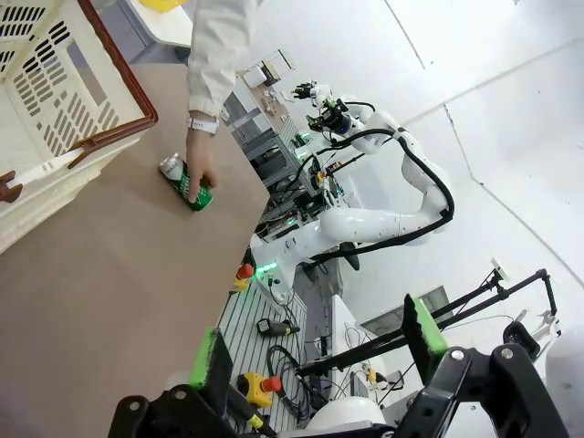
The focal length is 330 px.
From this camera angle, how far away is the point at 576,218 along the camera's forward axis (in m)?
2.754

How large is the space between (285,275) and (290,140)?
1906 mm

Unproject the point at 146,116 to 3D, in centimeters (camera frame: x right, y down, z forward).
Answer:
(-17.3, -12.7, 34.9)

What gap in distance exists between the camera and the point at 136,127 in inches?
12.52

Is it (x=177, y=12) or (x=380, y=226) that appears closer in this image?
(x=380, y=226)

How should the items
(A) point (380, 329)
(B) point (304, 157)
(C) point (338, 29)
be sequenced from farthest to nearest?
(C) point (338, 29)
(B) point (304, 157)
(A) point (380, 329)

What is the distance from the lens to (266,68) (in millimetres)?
2695

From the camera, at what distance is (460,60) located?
3.601 meters

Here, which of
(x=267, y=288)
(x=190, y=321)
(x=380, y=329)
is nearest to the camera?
(x=190, y=321)

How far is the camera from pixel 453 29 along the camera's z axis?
133.46 inches

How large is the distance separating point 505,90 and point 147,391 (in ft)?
16.544

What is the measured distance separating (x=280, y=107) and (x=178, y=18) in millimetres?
1890

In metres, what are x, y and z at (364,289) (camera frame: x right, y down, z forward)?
(0.958, 0.879, 4.314)

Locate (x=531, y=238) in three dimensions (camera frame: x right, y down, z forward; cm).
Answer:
(270.5, 16.3, 307.2)

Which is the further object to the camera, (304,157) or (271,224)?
(271,224)

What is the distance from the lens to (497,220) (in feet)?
11.860

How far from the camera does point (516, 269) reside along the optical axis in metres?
2.962

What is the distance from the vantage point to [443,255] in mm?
3861

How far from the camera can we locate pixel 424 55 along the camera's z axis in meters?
3.653

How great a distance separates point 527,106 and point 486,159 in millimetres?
1069

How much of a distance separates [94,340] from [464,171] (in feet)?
16.688

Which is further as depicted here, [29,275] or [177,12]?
[177,12]

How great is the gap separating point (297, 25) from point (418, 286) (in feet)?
11.811
